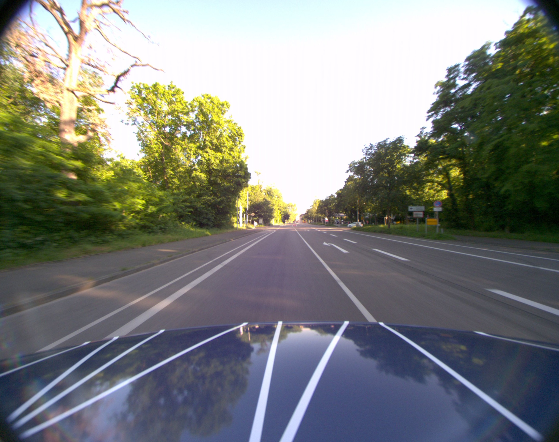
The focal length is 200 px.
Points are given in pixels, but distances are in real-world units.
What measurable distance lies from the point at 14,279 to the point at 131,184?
32.5 feet

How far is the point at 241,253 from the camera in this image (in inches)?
423

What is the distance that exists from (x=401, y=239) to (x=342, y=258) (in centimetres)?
1291

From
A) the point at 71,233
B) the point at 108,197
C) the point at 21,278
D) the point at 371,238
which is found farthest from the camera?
the point at 371,238

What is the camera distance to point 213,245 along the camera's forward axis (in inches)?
560

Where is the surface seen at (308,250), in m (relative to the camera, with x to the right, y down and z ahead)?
(1.55, 1.53, 10.85)

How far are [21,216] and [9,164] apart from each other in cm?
193

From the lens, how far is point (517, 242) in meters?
14.1

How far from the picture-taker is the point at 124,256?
9400 millimetres

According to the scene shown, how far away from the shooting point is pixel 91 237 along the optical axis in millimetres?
10334

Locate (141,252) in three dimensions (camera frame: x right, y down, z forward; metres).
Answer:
(-7.50, 1.59, 10.60)

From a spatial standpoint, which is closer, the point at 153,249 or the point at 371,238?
the point at 153,249

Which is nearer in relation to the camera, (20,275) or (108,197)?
(20,275)

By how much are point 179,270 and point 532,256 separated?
16161mm

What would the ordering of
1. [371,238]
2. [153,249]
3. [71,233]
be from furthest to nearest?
[371,238] > [153,249] > [71,233]

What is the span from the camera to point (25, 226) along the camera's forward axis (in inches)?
292

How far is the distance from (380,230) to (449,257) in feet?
57.8

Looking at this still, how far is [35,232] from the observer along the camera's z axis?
7690mm

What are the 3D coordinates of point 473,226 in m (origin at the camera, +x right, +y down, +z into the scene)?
(21.53, 0.34, 21.98)

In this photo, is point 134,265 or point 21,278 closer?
point 21,278

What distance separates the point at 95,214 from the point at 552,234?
2937 centimetres

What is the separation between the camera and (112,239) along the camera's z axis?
1144 centimetres

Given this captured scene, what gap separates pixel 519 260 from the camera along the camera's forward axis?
838cm
